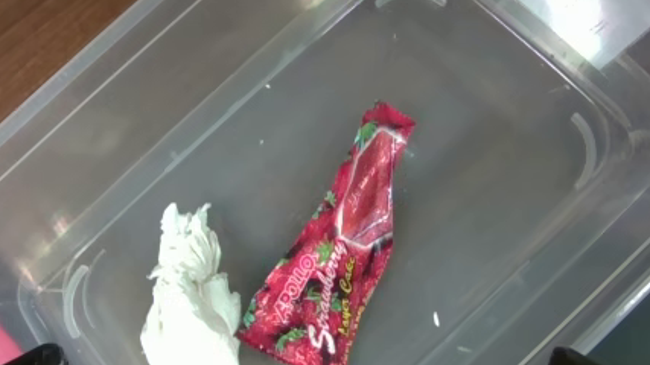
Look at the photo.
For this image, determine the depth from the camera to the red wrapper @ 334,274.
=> 24.5 cm
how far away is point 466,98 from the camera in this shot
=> 27.4 cm
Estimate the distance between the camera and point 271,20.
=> 25.5 cm
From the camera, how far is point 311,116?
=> 27.8 cm
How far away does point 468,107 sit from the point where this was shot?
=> 27.3 cm
